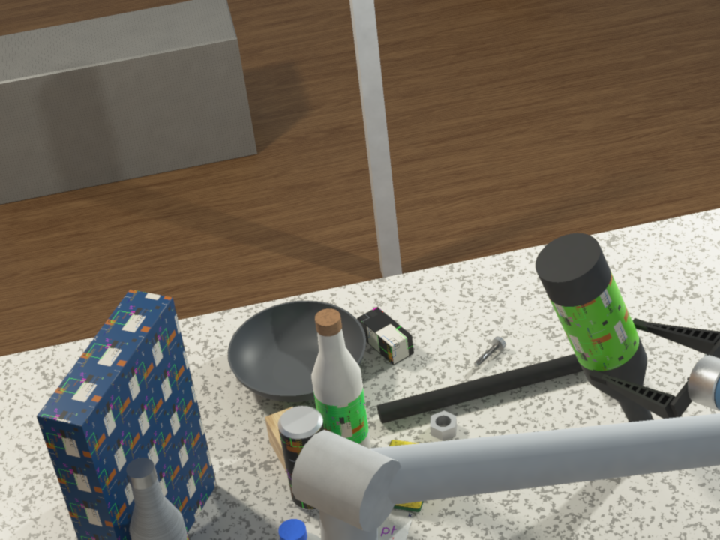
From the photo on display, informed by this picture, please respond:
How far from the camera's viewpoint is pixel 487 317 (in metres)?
2.05

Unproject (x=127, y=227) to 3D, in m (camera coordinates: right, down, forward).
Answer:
(-0.596, -0.108, 3.806)

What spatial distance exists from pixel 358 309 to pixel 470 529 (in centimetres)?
43.1

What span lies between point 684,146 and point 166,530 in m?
2.53

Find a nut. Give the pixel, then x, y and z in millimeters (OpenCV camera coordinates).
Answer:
(443,430), at (105, 202, 1871)

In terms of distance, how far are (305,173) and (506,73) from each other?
27.13 inches

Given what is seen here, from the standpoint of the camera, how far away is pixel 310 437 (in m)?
1.73

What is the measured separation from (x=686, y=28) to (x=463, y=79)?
0.67m

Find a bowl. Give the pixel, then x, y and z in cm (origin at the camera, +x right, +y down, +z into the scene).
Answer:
[286,349], at (-10.0, 10.8, 203.4)

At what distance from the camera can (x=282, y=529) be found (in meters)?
1.61

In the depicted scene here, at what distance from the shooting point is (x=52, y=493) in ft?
6.16

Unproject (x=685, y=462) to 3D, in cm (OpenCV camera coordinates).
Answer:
(30.9, 18.3, 141.5)

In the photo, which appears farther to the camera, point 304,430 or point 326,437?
point 304,430

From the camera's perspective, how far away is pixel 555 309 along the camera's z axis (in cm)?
168.1

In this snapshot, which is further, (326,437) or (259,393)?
(259,393)

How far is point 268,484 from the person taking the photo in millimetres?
1853

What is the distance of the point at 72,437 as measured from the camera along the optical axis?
1539mm

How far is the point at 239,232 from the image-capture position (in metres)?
3.75

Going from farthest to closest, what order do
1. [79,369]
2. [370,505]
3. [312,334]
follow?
[312,334] → [79,369] → [370,505]
